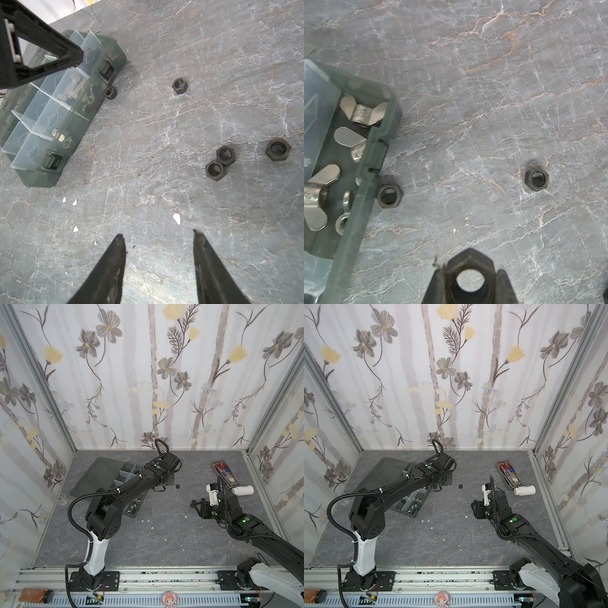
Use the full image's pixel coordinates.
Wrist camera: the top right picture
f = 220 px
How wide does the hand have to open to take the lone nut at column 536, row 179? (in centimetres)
2.5 centimeters
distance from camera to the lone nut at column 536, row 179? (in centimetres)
22.4 centimeters
